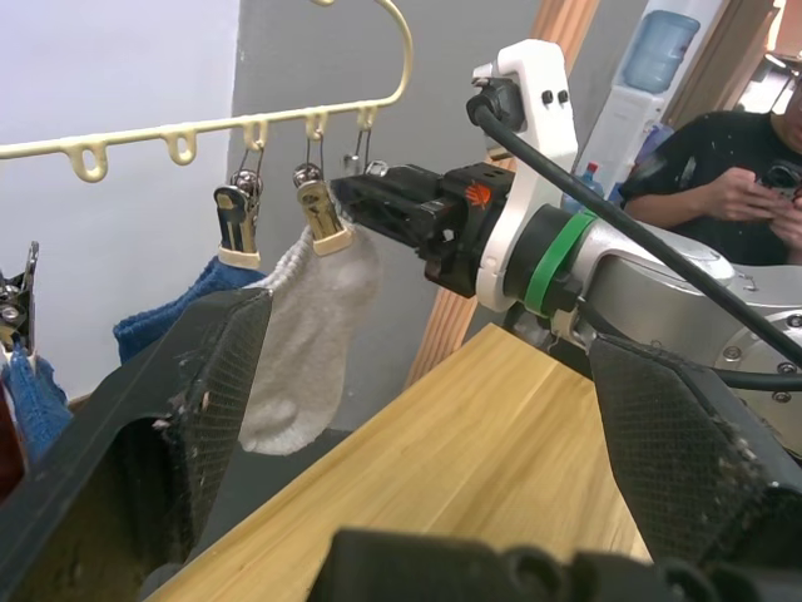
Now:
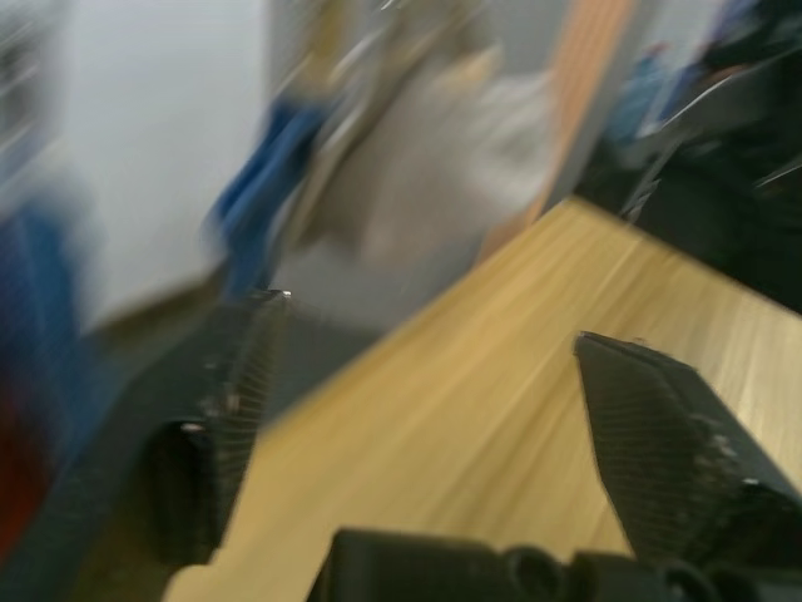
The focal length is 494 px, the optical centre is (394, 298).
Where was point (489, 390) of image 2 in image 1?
[422, 492]
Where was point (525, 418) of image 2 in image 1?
[451, 521]
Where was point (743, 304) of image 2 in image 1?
hidden
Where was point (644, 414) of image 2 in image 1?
on the gripper
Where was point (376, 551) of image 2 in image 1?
on the gripper
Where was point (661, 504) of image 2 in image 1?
on the gripper
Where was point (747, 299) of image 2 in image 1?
hidden
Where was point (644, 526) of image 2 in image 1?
on the gripper
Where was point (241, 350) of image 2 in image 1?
on the gripper
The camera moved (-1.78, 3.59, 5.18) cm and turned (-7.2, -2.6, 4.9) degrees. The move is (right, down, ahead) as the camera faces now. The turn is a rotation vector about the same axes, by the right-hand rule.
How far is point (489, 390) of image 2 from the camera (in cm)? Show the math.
Same point in image 1: (422, 492)
Lens distortion: small
Corrected for the turn = (422, 492) rotated by (7.2, 2.6, -4.9) degrees = (456, 420)
Parallax in x = 456 − 489 = -33 px
Pixels from centre = 456 − 394 = 62 px
Depth = (focal length × move right − pixels from centre × move ahead) ÷ parallax = (494 × (-1.78) − 62 × 5.18) ÷ (-33) = (-879.32 − 321.16) ÷ (-33) = -1200.48 ÷ (-33) = 36.4 cm
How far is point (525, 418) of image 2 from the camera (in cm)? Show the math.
Same point in image 1: (451, 521)
Lens distortion: small
Corrected for the turn = (451, 521) rotated by (7.2, 2.6, -4.9) degrees = (486, 445)
Parallax in x = 486 − 525 = -39 px
Pixels from centre = 486 − 394 = 92 px
Depth = (focal length × move right − pixels from centre × move ahead) ÷ parallax = (494 × (-1.78) − 92 × 5.18) ÷ (-39) = (-879.32 − 476.56) ÷ (-39) = -1355.88 ÷ (-39) = 34.8 cm
